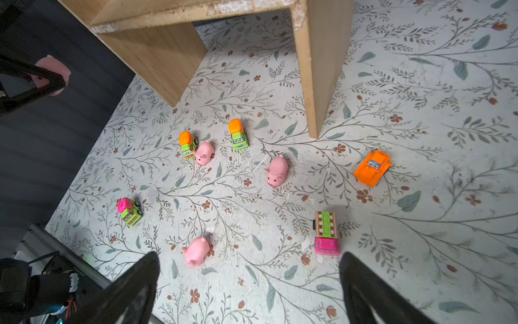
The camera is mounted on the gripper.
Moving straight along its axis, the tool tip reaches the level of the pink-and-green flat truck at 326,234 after 3.8 inches.
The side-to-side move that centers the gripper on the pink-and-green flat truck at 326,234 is 3.8 inches right.
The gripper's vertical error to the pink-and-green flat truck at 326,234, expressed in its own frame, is 3.6 inches down.
